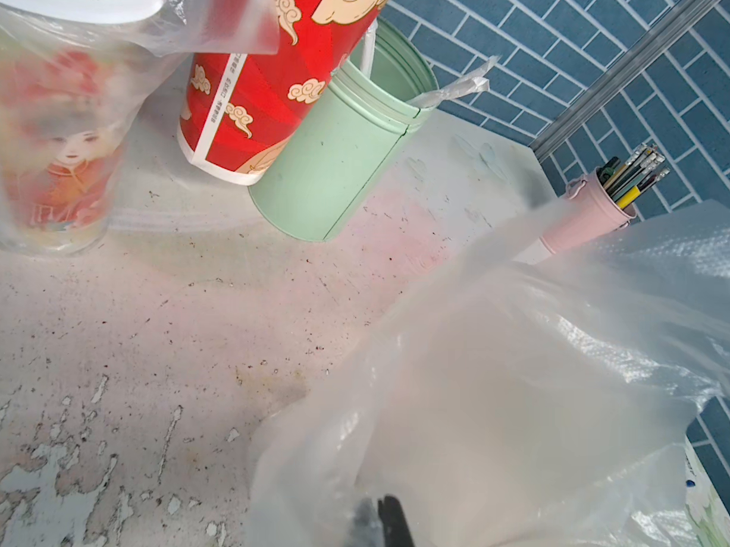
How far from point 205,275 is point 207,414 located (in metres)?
0.098

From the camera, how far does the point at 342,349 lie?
0.342 meters

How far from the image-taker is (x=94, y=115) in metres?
0.185

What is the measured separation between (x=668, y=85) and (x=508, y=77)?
28.6cm

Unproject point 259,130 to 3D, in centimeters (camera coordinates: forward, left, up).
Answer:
(25.3, 6.6, 8.3)

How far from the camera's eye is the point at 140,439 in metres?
0.239

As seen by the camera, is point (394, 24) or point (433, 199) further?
point (394, 24)

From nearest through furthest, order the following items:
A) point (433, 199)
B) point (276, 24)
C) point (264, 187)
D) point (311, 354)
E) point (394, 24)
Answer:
point (276, 24)
point (311, 354)
point (264, 187)
point (433, 199)
point (394, 24)

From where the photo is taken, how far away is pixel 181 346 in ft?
0.908

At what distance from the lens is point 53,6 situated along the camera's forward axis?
0.142 metres

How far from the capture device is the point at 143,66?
0.180 meters

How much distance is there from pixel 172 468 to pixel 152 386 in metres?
0.049

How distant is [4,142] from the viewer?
0.586 ft

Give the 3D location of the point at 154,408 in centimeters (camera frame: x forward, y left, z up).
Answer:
(25.1, 13.0, -7.8)

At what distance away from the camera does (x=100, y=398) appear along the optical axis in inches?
9.43

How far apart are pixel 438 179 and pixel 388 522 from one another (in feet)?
1.715

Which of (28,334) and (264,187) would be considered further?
(264,187)

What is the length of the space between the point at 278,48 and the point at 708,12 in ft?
2.730

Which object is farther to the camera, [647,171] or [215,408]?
[647,171]

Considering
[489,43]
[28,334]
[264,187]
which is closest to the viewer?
[28,334]

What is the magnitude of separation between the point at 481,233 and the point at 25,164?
1.605ft

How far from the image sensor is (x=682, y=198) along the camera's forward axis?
679mm

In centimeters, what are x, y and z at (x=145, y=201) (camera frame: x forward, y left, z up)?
(31.3, 16.8, 5.1)
